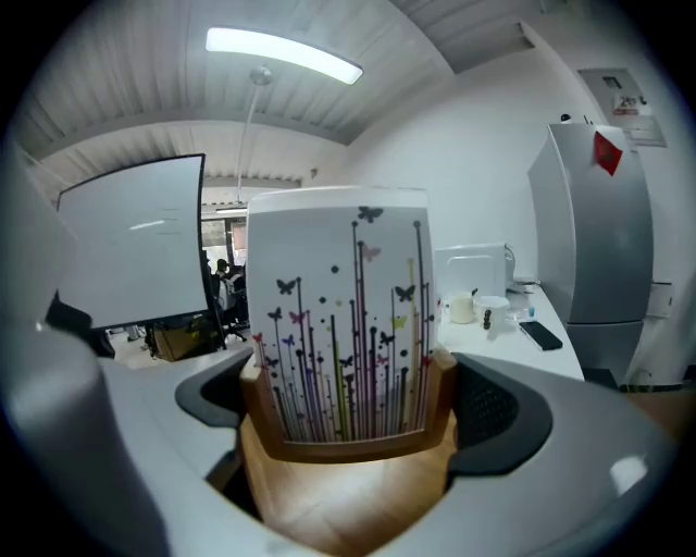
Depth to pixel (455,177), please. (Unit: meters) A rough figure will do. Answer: 1.12 meters
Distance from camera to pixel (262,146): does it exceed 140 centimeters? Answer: yes
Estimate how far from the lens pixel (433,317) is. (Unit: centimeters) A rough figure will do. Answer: 9 centimeters
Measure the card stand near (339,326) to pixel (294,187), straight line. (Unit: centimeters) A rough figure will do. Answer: 408 centimeters
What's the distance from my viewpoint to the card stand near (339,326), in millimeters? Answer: 82 millimeters
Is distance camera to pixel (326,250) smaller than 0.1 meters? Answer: yes
